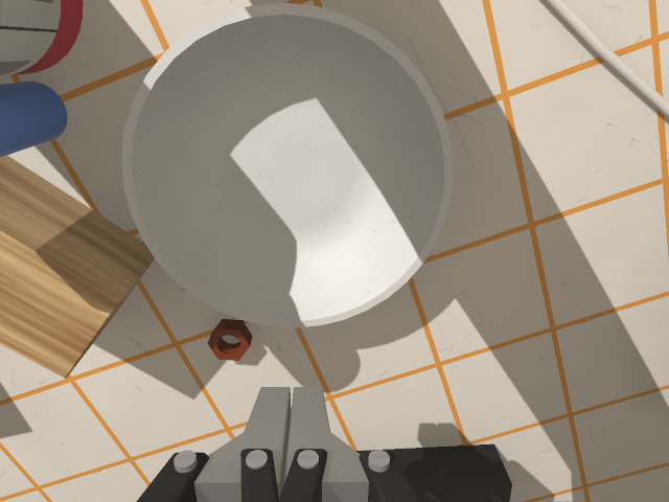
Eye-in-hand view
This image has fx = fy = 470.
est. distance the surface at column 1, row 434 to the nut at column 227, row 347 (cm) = 13
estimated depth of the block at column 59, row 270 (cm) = 15
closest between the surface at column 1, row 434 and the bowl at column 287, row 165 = bowl at column 287, row 165
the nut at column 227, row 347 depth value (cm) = 21
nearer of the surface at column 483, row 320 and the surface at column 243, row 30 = surface at column 243, row 30
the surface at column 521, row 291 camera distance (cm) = 21
